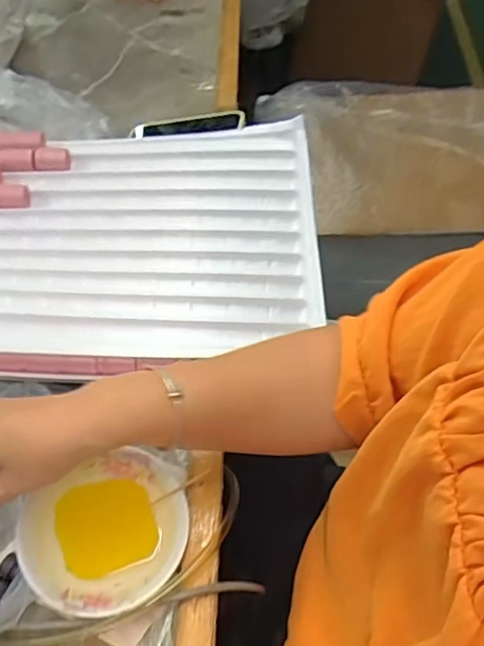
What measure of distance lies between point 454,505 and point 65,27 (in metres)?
0.96

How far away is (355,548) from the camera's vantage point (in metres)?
0.36

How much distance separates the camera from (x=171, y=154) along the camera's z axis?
0.63 meters

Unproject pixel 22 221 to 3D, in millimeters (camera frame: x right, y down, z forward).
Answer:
(-228, -103, 556)

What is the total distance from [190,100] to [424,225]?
0.43 m

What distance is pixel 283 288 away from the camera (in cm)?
51.6

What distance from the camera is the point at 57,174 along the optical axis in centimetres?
59.8

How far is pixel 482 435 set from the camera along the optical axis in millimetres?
234

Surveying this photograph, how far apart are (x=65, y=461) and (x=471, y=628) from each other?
239 mm

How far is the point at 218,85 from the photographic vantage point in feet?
2.67

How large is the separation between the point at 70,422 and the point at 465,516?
0.23 meters

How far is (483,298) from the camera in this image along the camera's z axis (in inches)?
10.96

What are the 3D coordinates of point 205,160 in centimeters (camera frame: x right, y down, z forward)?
(-4.3, -17.3, 62.1)

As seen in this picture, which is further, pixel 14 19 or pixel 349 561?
pixel 14 19

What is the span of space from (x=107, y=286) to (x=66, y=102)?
0.953 ft

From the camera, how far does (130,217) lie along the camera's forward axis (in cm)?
56.6

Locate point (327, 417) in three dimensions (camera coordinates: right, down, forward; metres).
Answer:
(0.057, 0.066, 0.370)

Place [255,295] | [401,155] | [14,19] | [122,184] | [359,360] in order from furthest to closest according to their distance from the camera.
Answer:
[401,155] → [14,19] → [122,184] → [255,295] → [359,360]

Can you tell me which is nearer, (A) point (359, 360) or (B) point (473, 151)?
(A) point (359, 360)

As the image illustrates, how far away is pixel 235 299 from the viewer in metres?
0.50

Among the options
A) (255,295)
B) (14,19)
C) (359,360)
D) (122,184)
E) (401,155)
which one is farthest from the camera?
(401,155)

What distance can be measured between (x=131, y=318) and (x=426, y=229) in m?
0.65

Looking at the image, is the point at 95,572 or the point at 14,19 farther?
the point at 14,19
